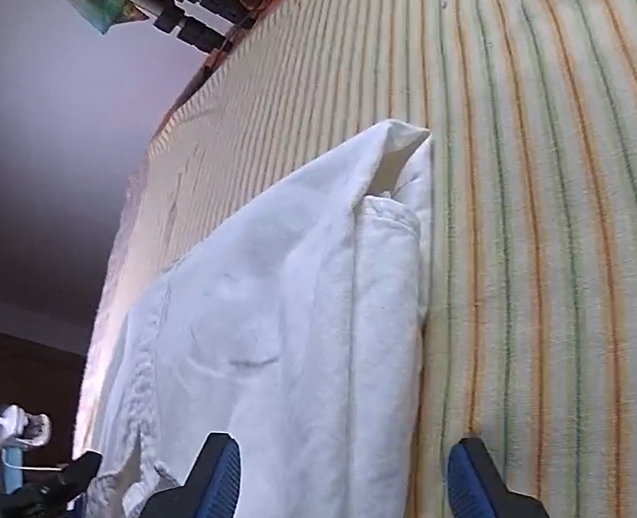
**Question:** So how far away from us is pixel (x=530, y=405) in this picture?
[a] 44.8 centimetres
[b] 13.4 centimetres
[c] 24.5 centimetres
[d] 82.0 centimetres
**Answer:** b

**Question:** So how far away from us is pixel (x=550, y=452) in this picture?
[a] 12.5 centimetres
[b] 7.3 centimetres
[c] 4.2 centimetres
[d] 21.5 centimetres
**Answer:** a

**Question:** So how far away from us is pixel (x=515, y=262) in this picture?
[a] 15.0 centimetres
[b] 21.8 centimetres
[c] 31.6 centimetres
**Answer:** a

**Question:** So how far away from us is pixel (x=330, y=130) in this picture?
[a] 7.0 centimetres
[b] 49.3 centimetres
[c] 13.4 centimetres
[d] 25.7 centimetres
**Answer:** d

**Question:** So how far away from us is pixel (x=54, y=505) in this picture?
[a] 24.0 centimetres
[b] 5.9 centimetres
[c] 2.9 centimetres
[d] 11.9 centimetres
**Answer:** a

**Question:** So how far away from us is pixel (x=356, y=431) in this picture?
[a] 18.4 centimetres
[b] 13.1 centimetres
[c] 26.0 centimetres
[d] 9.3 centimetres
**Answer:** b

